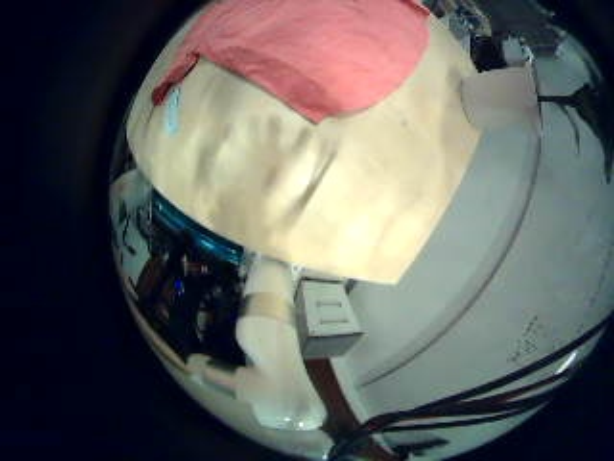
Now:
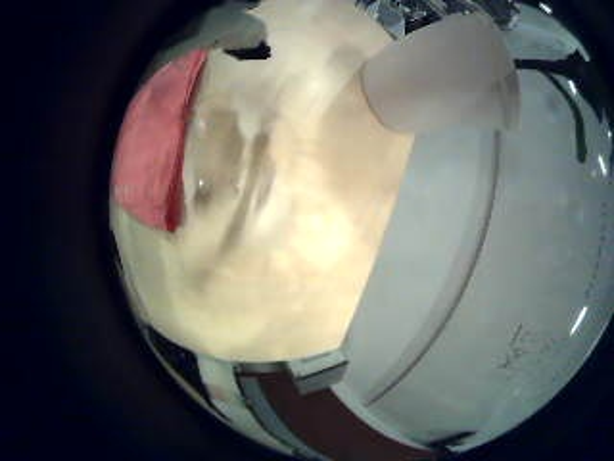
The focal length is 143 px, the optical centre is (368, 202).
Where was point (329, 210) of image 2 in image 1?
[436, 156]
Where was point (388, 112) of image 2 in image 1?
[474, 113]
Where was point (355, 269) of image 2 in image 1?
[435, 207]
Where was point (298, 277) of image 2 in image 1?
[409, 191]
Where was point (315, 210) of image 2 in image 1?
[431, 152]
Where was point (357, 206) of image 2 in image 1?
[448, 161]
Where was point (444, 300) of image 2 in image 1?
[472, 284]
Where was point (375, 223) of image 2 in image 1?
[453, 179]
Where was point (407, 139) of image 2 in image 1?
[477, 133]
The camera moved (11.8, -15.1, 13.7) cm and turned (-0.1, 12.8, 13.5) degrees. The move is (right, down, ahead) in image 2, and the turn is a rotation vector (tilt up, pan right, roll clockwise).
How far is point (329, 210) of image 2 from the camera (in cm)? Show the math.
In image 1: (436, 156)
Lens distortion: too large to triangulate
Depth by eye ≈ 20.5 cm
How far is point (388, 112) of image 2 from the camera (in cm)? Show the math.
In image 1: (474, 113)
Lens distortion: too large to triangulate
Depth by eye ≈ 19.7 cm
